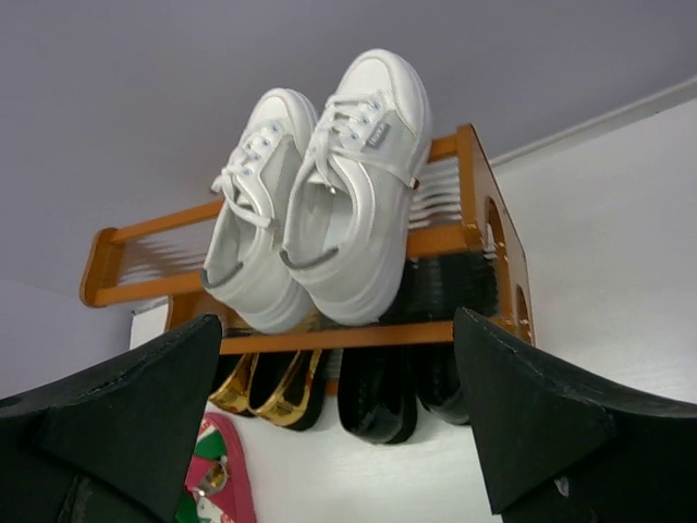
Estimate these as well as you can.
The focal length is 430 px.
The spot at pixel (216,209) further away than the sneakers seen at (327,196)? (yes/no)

Yes

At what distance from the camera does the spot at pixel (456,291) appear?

Looks like 470 mm.

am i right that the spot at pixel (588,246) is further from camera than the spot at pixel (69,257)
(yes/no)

No

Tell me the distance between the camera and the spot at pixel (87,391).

Roughly 80 mm.

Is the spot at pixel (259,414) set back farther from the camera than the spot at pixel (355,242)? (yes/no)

Yes

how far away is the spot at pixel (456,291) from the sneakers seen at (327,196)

Roughly 218 mm.

